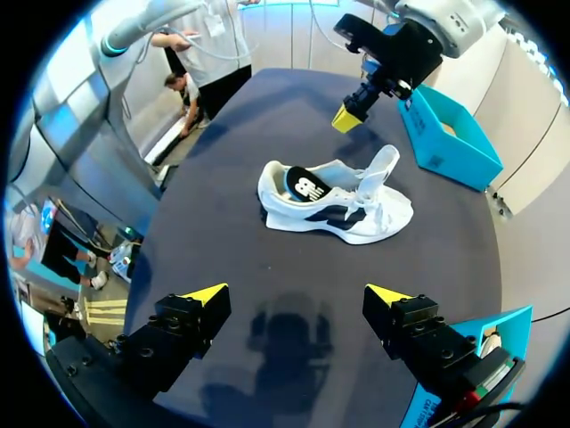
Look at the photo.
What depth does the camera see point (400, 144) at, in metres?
0.465 metres.

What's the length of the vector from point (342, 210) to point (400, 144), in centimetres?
36.4 centimetres.

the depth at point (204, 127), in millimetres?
1664 millimetres.

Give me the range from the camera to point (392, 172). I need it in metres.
0.416 metres.

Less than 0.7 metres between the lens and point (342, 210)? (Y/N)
Y.

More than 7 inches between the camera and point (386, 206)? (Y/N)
Y.

